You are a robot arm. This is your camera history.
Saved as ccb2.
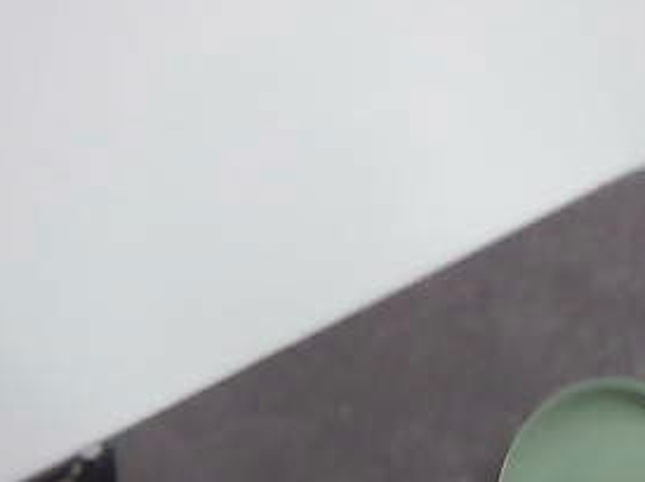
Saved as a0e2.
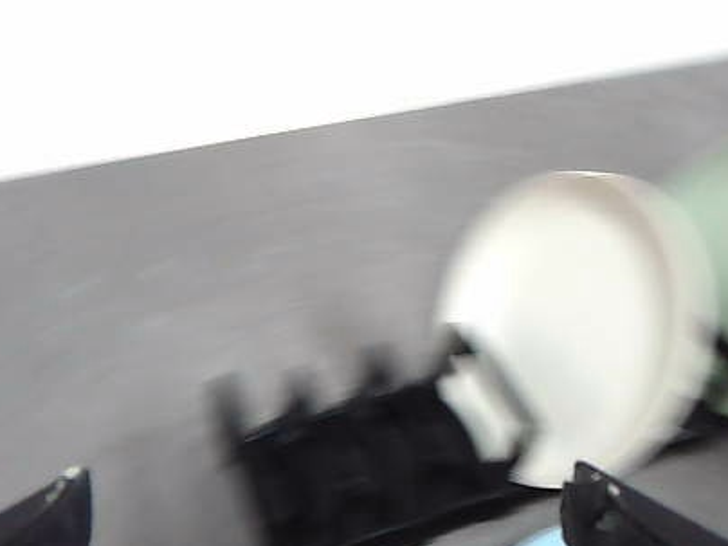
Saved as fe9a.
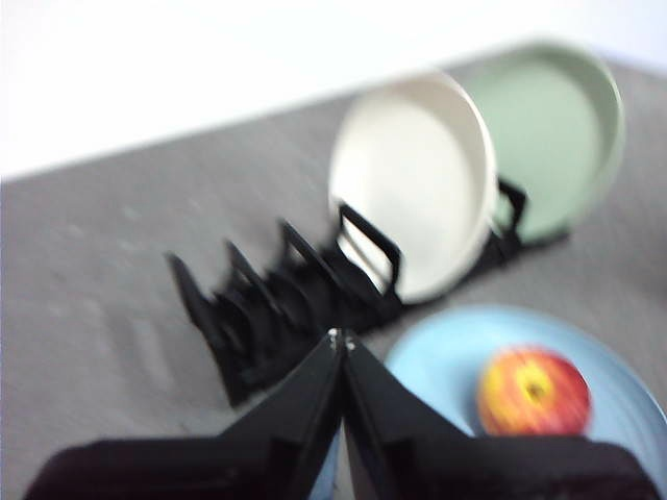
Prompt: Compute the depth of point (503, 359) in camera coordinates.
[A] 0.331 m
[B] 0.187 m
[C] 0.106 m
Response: A

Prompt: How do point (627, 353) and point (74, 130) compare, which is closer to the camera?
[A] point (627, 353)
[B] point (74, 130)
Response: A

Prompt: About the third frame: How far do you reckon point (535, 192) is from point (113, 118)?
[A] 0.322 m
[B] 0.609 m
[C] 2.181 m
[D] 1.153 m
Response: B

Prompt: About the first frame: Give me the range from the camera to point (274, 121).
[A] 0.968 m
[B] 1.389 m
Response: A

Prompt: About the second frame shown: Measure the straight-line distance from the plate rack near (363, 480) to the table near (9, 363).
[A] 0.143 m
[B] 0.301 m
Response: B

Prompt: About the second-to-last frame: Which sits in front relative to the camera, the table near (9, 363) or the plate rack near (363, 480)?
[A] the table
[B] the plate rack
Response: B

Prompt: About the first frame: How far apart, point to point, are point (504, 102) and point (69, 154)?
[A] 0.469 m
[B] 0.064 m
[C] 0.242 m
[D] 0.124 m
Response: A

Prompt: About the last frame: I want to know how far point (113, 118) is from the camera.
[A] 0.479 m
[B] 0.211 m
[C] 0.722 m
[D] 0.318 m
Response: C

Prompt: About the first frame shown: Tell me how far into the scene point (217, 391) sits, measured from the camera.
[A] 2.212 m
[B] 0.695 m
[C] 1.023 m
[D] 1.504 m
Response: C

